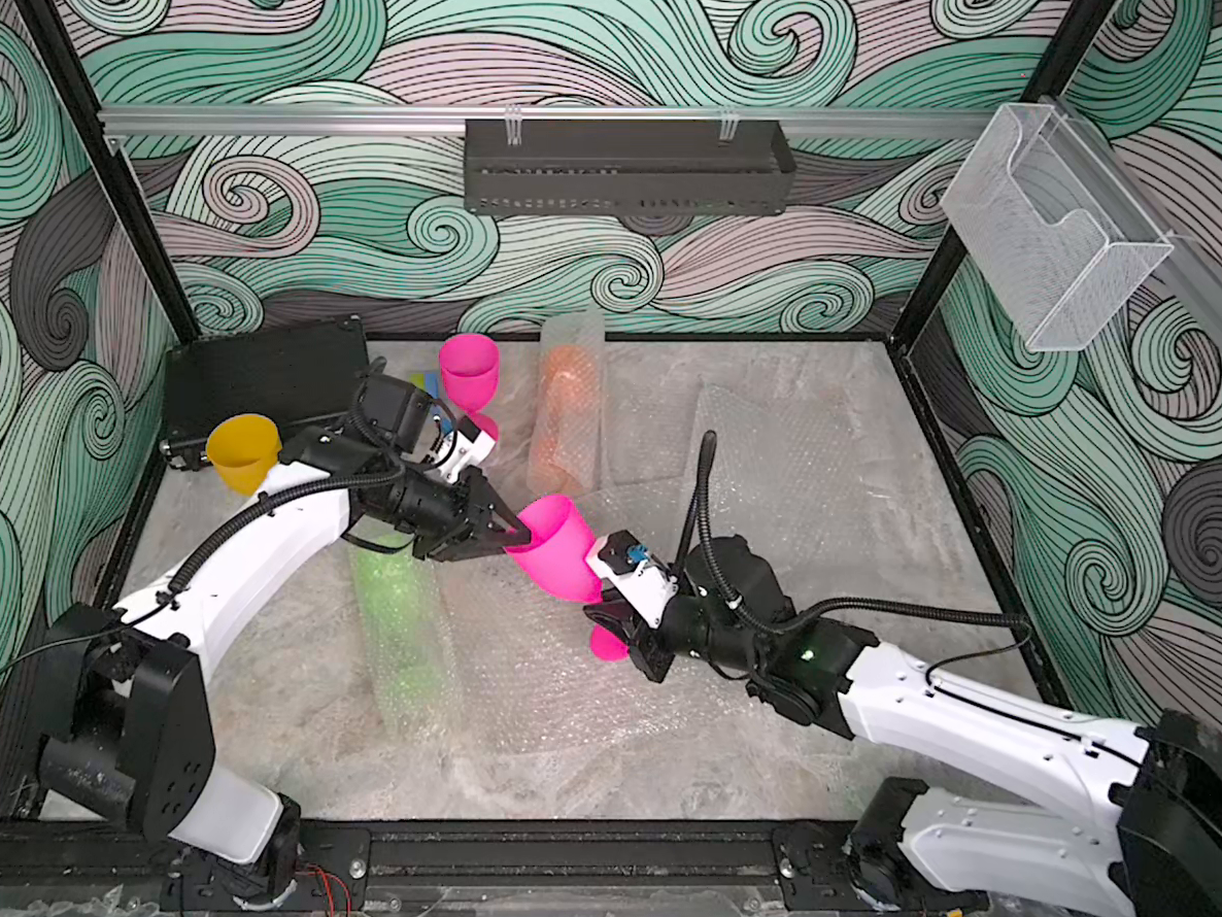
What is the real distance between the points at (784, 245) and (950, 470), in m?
0.422
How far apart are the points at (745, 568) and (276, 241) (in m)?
0.837
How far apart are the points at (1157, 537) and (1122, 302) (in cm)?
25.3
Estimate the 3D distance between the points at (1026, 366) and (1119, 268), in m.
0.247
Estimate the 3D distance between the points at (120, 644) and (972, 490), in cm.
111.7
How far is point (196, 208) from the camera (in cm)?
109.9
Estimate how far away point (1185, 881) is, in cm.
40.2
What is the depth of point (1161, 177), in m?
0.786
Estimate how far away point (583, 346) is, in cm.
110.2
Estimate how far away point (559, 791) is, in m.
0.798
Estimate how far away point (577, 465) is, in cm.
98.6
